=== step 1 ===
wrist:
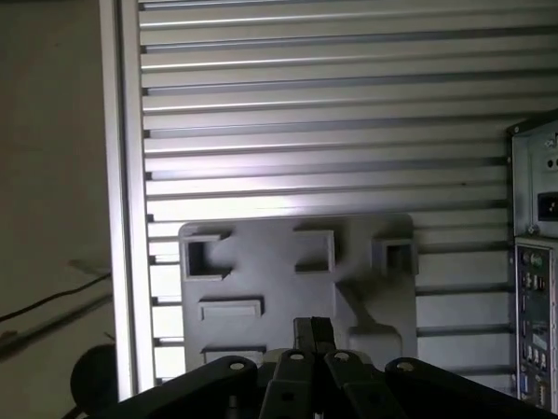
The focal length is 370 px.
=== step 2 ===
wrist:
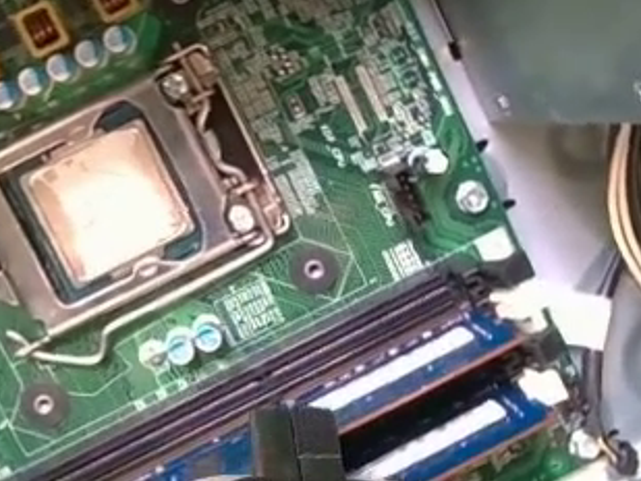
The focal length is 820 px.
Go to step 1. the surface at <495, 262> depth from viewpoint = 34.0 centimeters
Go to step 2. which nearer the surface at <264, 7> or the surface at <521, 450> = the surface at <264, 7>
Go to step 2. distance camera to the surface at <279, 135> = 20.1 centimeters
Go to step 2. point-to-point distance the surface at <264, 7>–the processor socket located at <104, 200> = 6.0 centimeters
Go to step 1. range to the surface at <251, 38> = 34.6 centimeters
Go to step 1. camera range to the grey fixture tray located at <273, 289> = 33.8 centimeters
